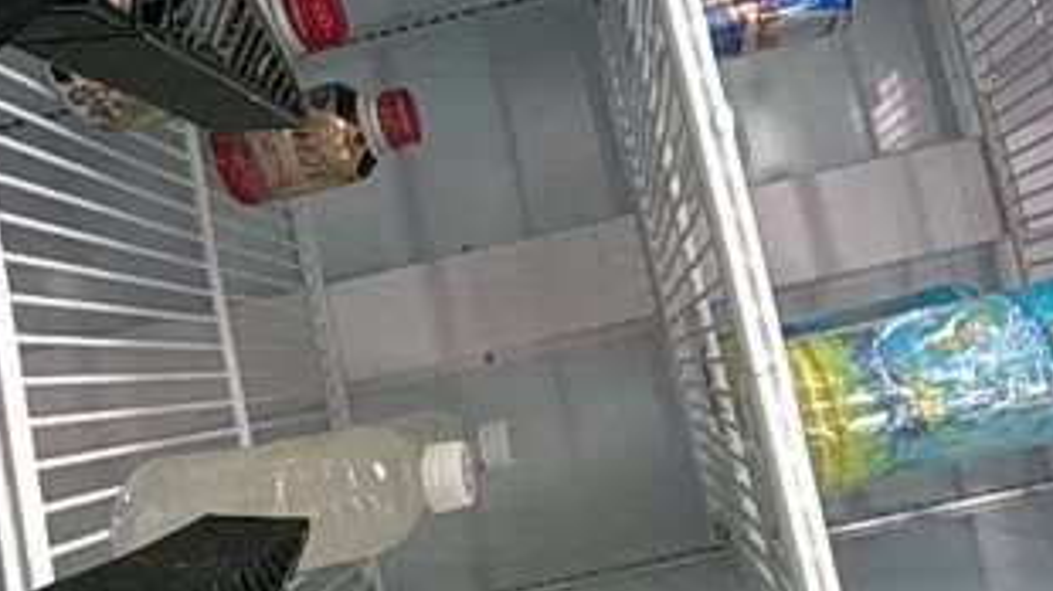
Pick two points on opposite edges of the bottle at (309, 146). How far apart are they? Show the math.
Physical size ~ 13.1 cm
Opposite edges: (225, 185), (414, 99)
Apparent size = sqrt((414 - 225)**2 + (185 - 99)**2) = 208 px
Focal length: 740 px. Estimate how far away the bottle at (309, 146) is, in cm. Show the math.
Distance = focal length * physical size / apparent size = 740 * 13.1 / 208 = 46.6 cm
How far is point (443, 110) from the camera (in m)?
0.632
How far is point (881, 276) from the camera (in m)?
0.586
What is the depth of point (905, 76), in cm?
60.7
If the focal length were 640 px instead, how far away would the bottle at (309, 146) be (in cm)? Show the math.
Distance = focal length * physical size / apparent size = 640 * 13.1 / 208 = 40.3 cm
